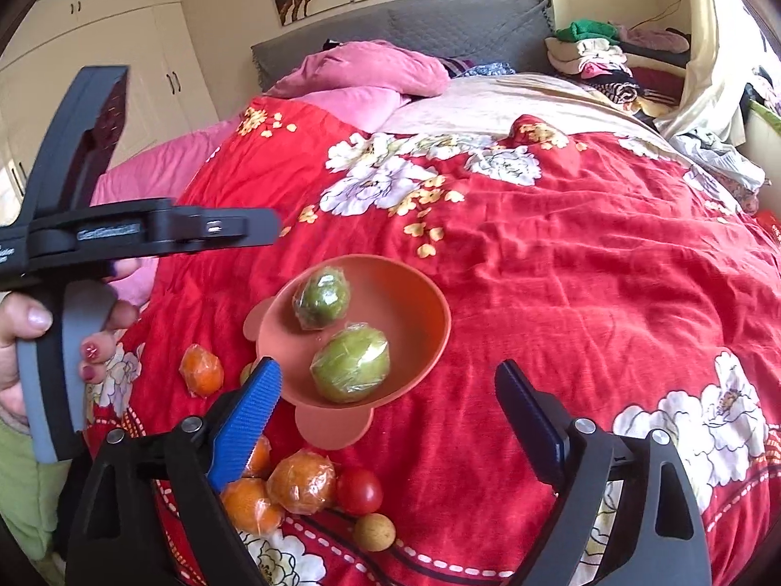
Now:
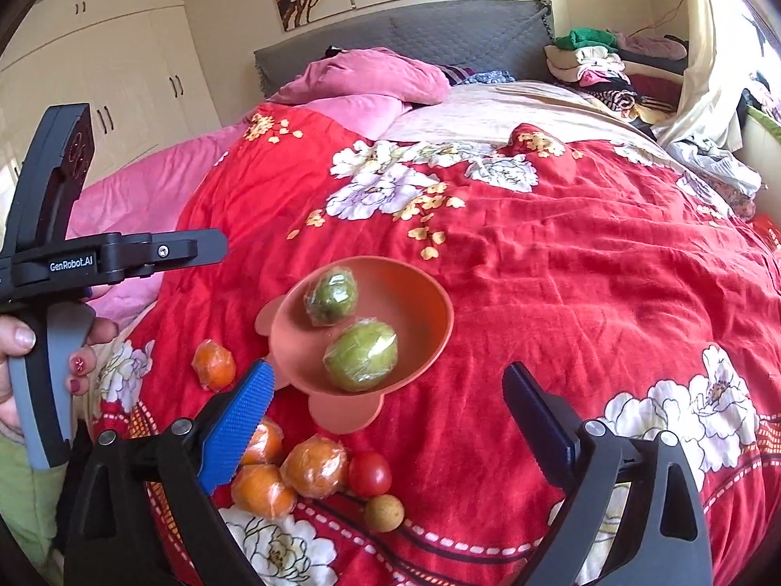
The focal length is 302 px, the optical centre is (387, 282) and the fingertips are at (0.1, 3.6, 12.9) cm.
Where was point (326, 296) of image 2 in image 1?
[315, 298]
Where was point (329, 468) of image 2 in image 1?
[316, 486]
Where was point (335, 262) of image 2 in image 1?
[327, 260]
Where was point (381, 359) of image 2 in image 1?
[372, 368]
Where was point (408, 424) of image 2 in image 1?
[401, 439]
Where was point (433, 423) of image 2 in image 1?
[428, 438]
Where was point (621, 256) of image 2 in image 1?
[630, 255]
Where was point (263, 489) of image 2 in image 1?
[249, 504]
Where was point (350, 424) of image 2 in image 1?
[338, 440]
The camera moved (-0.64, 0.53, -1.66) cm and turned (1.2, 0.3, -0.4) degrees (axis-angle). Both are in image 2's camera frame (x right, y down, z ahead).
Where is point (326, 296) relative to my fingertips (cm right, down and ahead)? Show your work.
Same point in image 1: (315, 298)
Lens distortion: small
Corrected for the turn = (315, 298) rotated by (-1.2, -0.3, 0.4) degrees = (313, 304)
Parallax in x = 313 - 326 = -13 px
Pixels from centre = 313 - 387 = -74 px
Depth = (focal length * move right - pixels from centre * move ahead) / parallax = (302 * (-0.64) - (-74) * (-1.66)) / (-13) = (-193.28 - 122.84) / (-13) = -316.12 / (-13) = 24.3 cm
Right of the camera = (x - centre x) * depth / focal length = (326 - 387) * 24.3 / 302 = -4.9 cm
Down from the camera = (y - centre y) * depth / focal length = (296 - 282) * 24.3 / 302 = 1.1 cm
From the fingertips = (right, down, depth) - fingertips = (-4.9, 1.1, 24.3) - (0.1, 3.6, 12.9) = (-5.0, -2.5, 11.4) cm
Between the fingers? no
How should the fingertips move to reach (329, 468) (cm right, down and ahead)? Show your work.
Same point in image 1: (316, 486)
Lens distortion: too large to triangulate
Estimated depth ≈ 14.4 cm
Right of the camera ≈ -3.2 cm
Down from the camera ≈ 10.4 cm
From the fingertips = (right, down, depth) - fingertips = (-3.2, 10.4, 14.4) - (0.1, 3.6, 12.9) = (-3.3, 6.8, 1.5) cm
Between the fingers? no
